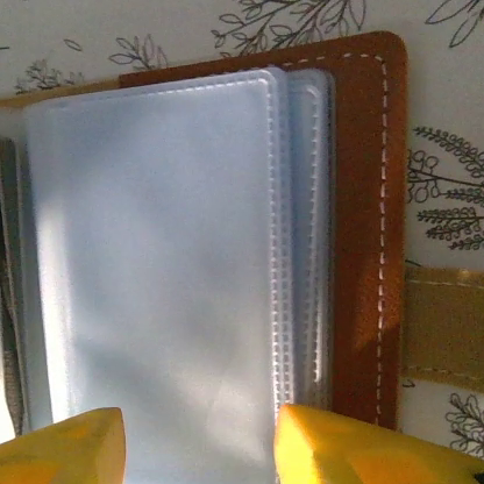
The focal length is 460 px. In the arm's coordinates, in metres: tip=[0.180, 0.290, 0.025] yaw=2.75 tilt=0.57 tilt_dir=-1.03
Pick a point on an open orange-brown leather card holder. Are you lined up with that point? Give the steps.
Open orange-brown leather card holder: pixel (365, 211)
Going straight down, the gripper lands at: (216, 418)
Error right in the picture ≈ 0.028 m
Error up in the picture ≈ 0.044 m
Picture right, in the arm's axes = (cos(yaw), sin(yaw)) = (cos(2.75), sin(2.75)) = (-0.924, 0.382)
Picture up, in the arm's axes = (-sin(yaw), cos(yaw)) = (-0.382, -0.924)
Move = error right × picture right + error up × picture up = 0.028 × (-0.924, 0.382) + 0.044 × (-0.382, -0.924) = (-0.043, -0.030) m
New position = tip + move = (0.180, 0.290) + (-0.043, -0.030) = (0.137, 0.260) m
Length of the move = √((-0.043)² + (-0.030)²) = 0.052 m
Lined up (within 0.02 m)? 0.052 ≥ 0.02, so no
